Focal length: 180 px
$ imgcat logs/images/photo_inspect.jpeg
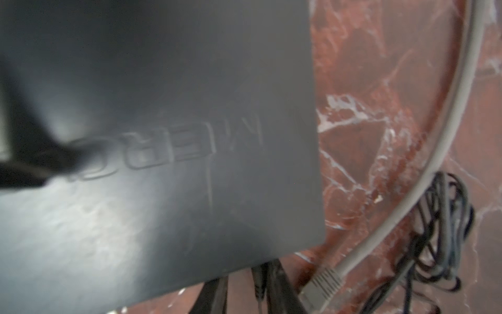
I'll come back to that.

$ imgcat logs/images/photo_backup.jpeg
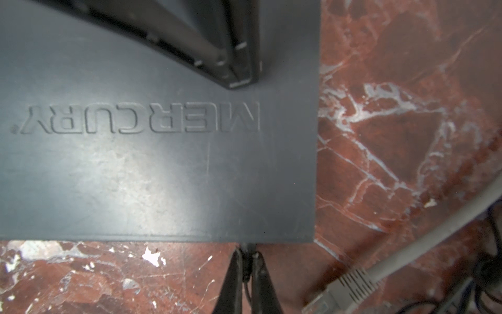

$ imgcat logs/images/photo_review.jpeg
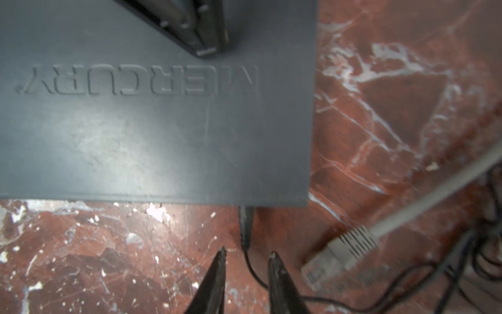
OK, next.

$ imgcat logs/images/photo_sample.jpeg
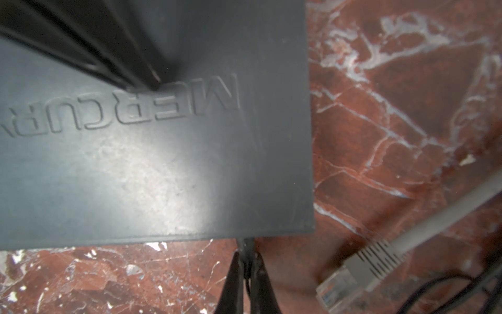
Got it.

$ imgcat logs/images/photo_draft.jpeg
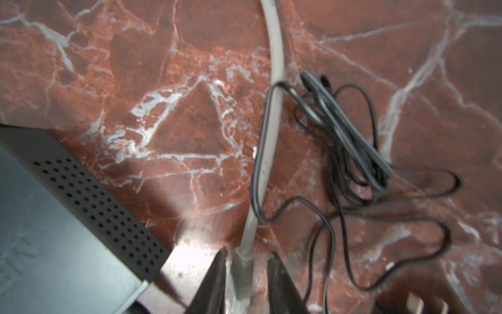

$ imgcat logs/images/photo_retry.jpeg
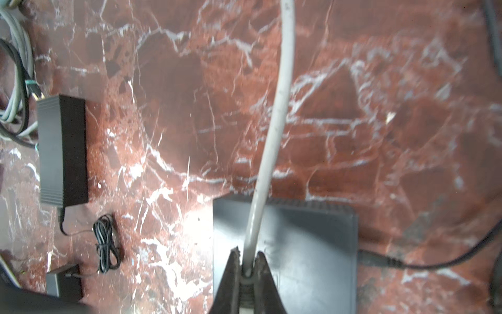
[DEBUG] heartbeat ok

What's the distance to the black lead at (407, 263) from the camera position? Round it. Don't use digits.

Five inches

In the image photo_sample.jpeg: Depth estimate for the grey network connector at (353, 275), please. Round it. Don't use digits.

Three inches

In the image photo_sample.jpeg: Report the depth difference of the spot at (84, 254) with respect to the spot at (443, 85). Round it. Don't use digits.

One inch

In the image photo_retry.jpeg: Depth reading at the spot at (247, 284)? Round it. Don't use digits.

Three inches

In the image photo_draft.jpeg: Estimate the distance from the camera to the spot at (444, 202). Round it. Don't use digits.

Four inches

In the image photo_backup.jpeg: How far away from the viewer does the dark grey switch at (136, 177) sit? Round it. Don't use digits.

Three inches

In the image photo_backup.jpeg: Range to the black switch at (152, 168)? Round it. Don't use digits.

Three inches

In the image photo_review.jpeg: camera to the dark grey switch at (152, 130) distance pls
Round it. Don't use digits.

Three inches

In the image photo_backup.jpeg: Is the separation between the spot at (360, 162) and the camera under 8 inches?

Yes

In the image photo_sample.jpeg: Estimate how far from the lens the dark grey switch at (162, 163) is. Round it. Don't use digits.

Three inches

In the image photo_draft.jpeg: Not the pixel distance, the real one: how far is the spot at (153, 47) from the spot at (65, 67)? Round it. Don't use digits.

Two inches

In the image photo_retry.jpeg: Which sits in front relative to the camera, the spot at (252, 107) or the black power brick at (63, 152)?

The spot at (252, 107)

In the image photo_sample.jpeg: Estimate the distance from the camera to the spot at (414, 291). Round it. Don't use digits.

Four inches

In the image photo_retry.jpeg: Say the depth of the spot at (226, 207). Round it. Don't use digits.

Six inches

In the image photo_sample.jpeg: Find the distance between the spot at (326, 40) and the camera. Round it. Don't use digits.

Three inches

